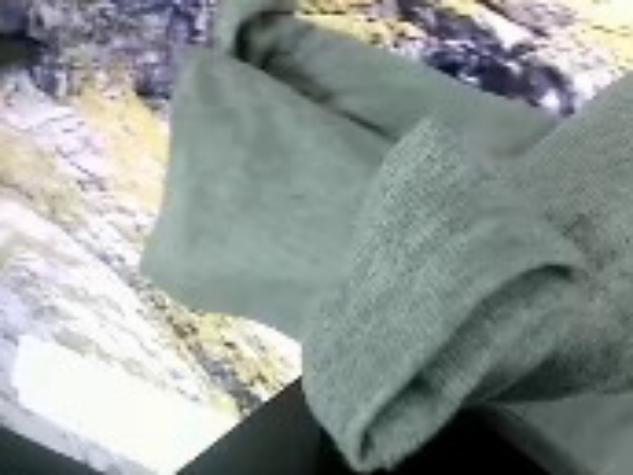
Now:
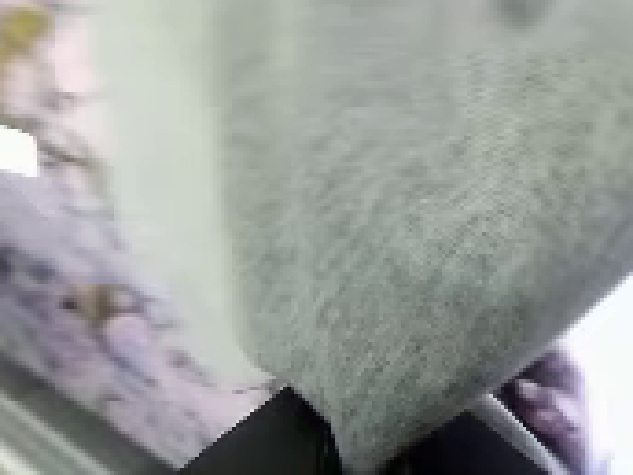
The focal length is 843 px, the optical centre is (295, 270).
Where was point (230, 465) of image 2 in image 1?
on the gripper
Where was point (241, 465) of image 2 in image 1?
on the gripper
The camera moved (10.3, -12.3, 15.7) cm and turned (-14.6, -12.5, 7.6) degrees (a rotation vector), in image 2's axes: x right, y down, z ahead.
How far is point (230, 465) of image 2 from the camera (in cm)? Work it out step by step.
In image 1: it moves with the camera, so can't triangulate
Depth by eye ≈ 12.0 cm
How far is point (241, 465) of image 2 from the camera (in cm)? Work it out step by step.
In image 1: it moves with the camera, so can't triangulate
Depth by eye ≈ 11.9 cm
